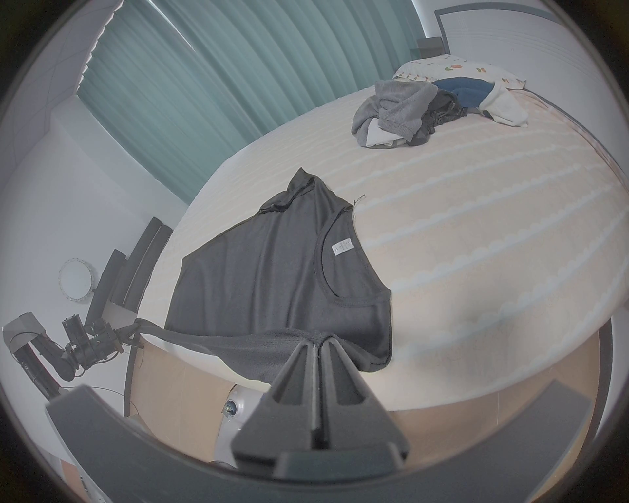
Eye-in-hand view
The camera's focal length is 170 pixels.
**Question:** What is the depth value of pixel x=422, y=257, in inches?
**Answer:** 7.9 in

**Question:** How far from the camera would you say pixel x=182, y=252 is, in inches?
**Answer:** 24.1 in

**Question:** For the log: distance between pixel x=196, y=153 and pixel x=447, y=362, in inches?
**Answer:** 94.0 in

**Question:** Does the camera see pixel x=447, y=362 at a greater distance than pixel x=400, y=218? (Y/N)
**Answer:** N

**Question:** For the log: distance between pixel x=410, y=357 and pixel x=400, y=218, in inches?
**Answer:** 7.7 in

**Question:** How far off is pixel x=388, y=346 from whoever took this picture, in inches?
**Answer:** 6.5 in

